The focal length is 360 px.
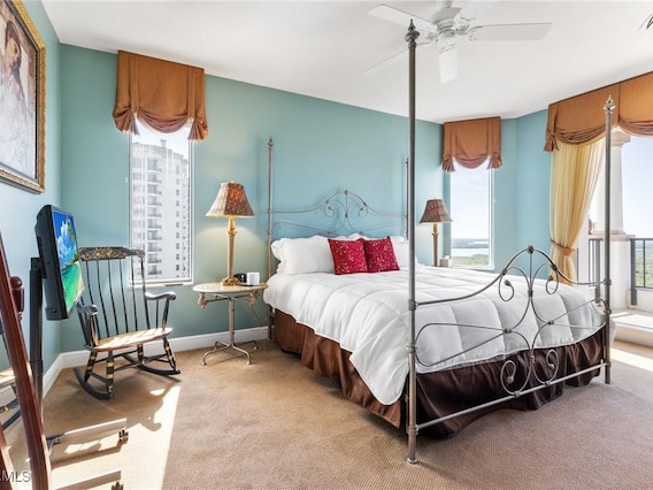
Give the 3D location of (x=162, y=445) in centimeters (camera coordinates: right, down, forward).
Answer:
(-89, 108, 190)

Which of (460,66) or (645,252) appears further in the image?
(645,252)

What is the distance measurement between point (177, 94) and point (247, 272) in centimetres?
185

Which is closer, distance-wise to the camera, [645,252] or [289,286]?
[289,286]

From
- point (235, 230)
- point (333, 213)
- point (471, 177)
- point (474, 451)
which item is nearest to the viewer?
point (474, 451)

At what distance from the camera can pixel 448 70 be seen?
2.72 metres

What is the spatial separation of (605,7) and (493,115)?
230 centimetres

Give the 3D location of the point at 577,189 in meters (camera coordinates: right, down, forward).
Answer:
(2.94, -0.65, 4.24)

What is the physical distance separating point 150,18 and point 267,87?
4.61 ft

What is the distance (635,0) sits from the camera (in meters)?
2.50

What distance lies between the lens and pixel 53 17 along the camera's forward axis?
2594 mm

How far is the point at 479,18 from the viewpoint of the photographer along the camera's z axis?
2689 millimetres

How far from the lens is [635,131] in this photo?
3.67 m

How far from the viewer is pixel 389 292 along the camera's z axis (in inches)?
90.9

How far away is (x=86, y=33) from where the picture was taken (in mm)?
2811

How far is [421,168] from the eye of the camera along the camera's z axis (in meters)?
5.00

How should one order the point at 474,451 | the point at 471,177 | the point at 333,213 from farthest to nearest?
the point at 471,177 → the point at 333,213 → the point at 474,451

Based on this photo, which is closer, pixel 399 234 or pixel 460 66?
pixel 460 66

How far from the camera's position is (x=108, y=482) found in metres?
1.55

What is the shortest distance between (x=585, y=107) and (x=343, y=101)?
2733mm

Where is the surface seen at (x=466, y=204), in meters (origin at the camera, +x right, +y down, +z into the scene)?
(2.04, -0.60, 5.24)

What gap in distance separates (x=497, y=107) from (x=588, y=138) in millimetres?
1069

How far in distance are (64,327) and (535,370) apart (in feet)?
12.0
